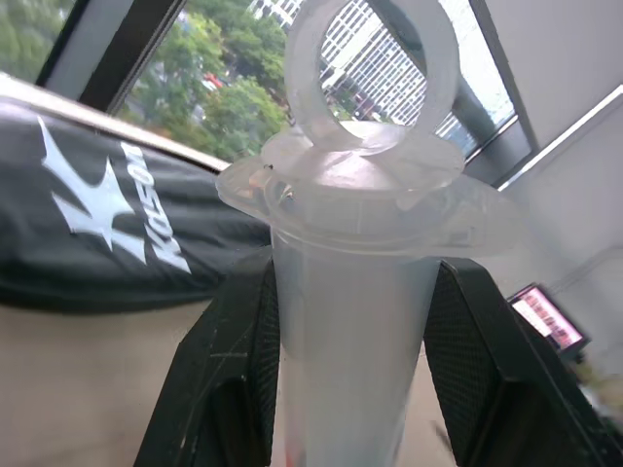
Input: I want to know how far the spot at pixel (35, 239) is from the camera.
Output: 0.265 meters
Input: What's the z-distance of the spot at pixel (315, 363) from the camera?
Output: 0.087 meters
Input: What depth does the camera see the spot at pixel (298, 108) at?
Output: 0.075 meters
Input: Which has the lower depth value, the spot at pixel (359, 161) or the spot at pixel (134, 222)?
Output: The spot at pixel (359, 161)
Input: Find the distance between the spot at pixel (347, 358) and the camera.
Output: 0.083 meters
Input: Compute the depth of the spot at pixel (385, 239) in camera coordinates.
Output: 0.069 meters
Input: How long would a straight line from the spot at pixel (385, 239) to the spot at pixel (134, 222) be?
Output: 0.322 meters
